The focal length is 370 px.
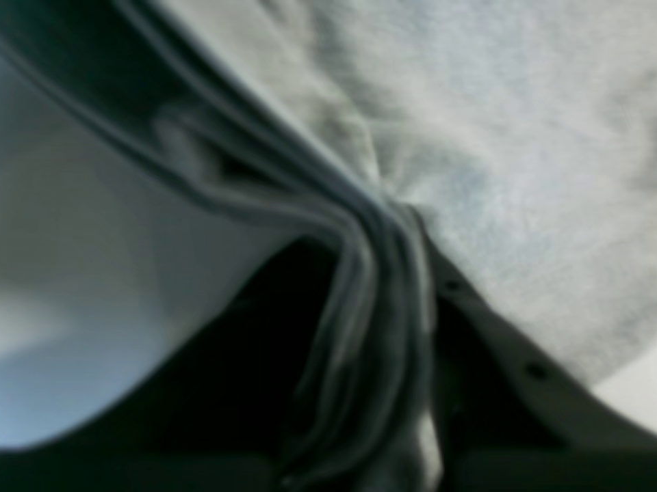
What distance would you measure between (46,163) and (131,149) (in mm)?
21

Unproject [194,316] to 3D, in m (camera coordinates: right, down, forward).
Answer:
(-0.036, 0.019, 0.105)

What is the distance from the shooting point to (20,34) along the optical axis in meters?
0.09

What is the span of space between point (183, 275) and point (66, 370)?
36 millimetres

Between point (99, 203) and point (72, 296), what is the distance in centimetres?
2.4

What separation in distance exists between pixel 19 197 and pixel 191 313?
49 mm

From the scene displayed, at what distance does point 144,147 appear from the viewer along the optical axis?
3.79 inches

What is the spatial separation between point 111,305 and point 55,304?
1.2 cm

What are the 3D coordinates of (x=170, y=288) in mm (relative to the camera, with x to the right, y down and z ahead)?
(-42, 11, 104)

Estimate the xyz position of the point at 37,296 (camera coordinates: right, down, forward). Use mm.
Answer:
(-71, 12, 97)

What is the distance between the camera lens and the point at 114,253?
0.333 feet

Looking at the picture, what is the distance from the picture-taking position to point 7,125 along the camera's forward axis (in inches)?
3.72

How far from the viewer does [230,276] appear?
0.338ft

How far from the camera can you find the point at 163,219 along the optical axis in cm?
10.1

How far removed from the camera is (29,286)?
9.7cm

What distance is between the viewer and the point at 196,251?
0.336 feet

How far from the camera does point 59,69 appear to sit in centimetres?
9.2
